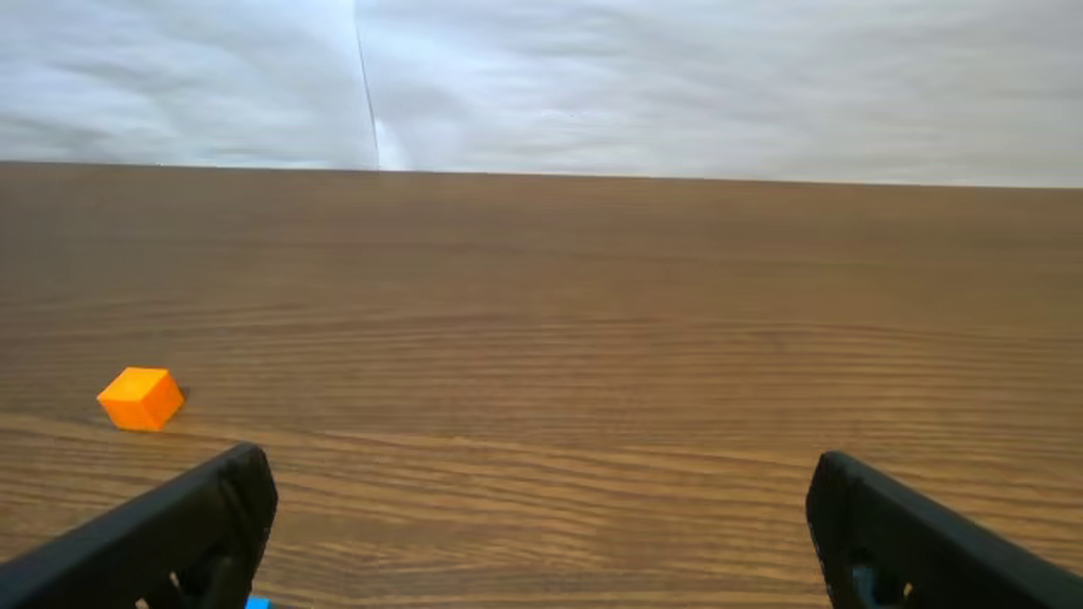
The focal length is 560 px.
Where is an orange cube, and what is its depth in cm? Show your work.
Position in the image: (141, 396)
Edges: (116, 425), (168, 373)
Apparent size = √((168 - 116)² + (425 - 373)²) = 74 px
Physical size ≈ 4.2 cm
Distance = focal length · physical size / apparent size = 560 · 4.2 / 74 = 31.8 cm
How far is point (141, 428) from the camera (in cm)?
32.6
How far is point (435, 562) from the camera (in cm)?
25.8
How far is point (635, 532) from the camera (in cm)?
27.1
